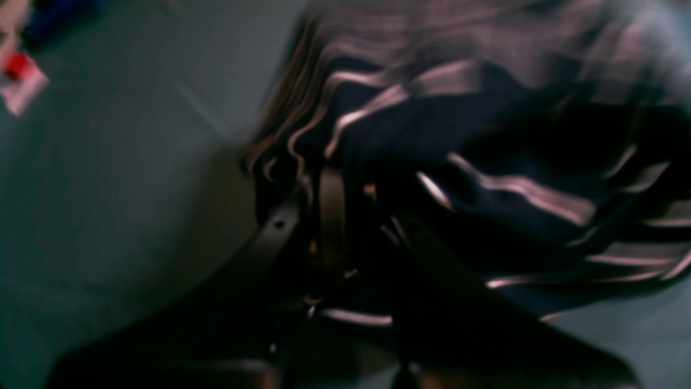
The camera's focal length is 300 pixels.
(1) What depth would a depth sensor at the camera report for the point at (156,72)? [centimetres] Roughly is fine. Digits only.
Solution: 34
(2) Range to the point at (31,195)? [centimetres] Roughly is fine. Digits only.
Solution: 31
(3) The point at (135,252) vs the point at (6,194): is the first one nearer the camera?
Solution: yes
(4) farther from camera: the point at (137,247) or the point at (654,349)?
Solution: point at (137,247)
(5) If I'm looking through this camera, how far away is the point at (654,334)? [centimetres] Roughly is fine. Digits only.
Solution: 21
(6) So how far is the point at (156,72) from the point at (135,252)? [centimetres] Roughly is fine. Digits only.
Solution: 21
